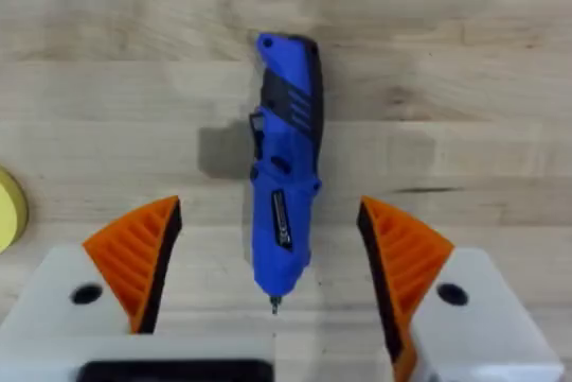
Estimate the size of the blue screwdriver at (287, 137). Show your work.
True span ≈ 20.1 cm
Endpoints: (287, 35), (287, 293)
Apparent span = 293 − 35 = 258 px
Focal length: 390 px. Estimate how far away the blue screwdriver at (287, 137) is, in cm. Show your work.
Depth = focal length × true span ÷ apparent span = 390 × 20.1 ÷ 258 = 30.4 cm
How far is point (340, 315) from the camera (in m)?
0.38
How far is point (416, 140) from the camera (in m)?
0.32
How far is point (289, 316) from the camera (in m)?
0.38
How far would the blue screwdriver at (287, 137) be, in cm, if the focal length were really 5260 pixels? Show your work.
Depth = focal length × true span ÷ apparent span = 5260 × 20.1 ÷ 258 = 409.8 cm
